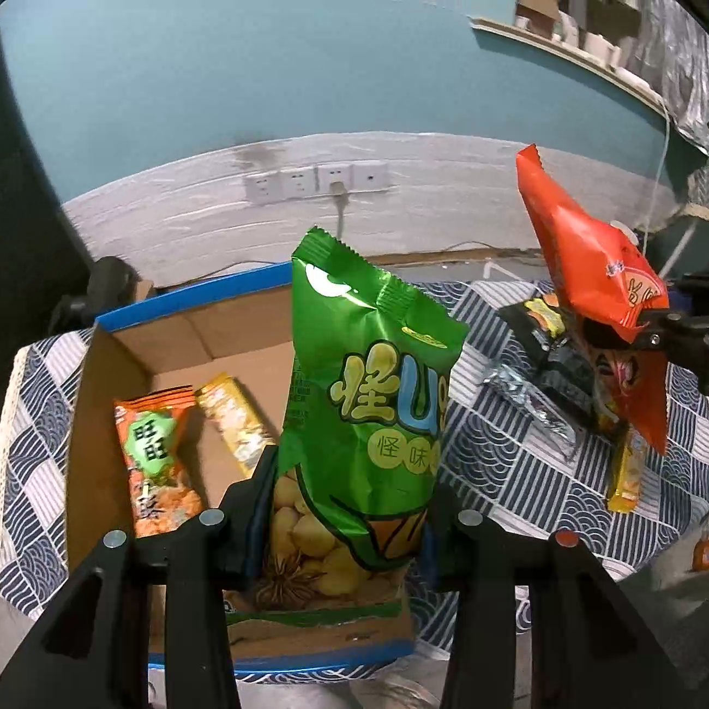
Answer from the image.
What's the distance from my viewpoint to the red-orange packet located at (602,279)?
8.7 centimetres.

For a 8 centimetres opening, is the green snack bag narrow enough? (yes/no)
Yes.

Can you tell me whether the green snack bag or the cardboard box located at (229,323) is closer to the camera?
The green snack bag.

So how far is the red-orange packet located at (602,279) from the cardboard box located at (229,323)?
31.0 centimetres.

